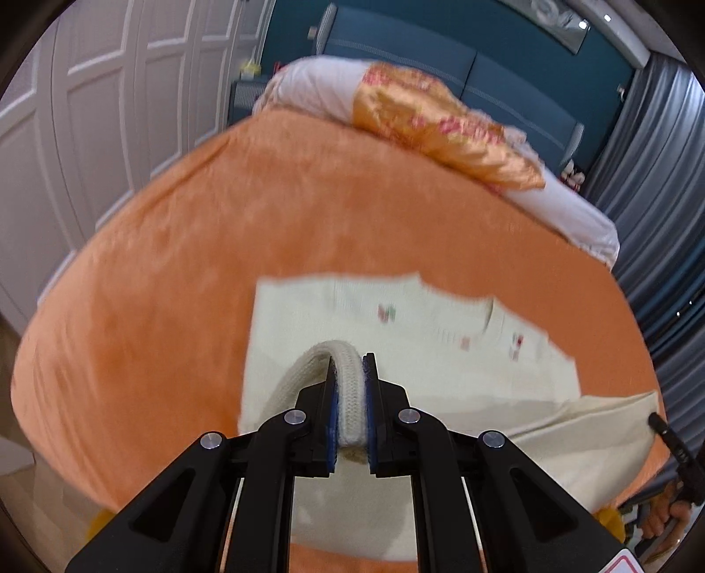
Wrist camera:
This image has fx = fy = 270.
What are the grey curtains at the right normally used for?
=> Blocking light and providing privacy
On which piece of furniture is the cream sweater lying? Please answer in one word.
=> Bed
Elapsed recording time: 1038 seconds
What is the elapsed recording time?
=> The elapsed recording time is 1038 seconds.
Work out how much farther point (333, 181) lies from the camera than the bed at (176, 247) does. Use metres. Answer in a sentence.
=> Point (333, 181) sits 0.221 meters further back.
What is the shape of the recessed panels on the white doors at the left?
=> Tall and rectangular
